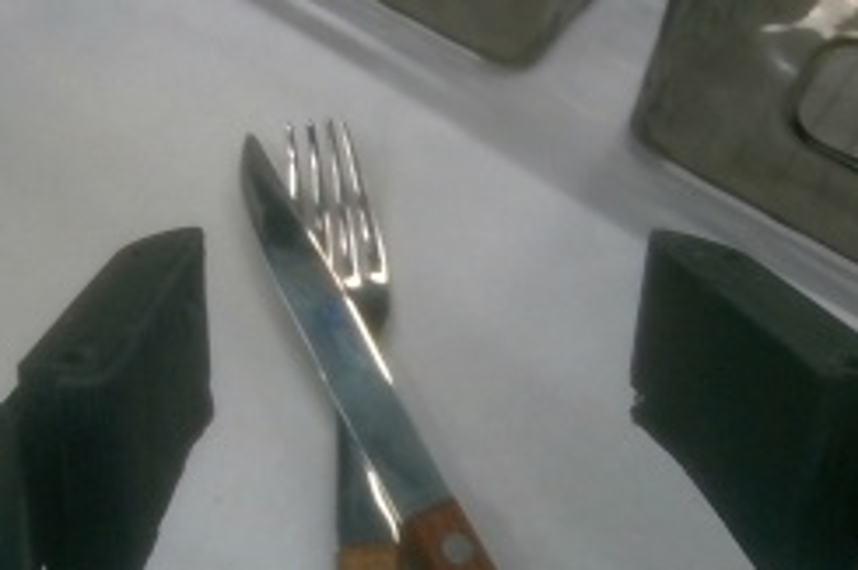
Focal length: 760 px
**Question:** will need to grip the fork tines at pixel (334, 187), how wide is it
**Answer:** Approximately 1.7 cm

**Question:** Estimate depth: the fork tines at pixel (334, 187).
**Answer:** Approximately 20.9 cm

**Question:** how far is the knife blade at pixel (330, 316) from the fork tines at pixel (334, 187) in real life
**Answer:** Approximately 4.1 cm

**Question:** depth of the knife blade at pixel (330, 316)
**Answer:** Approximately 18.5 cm

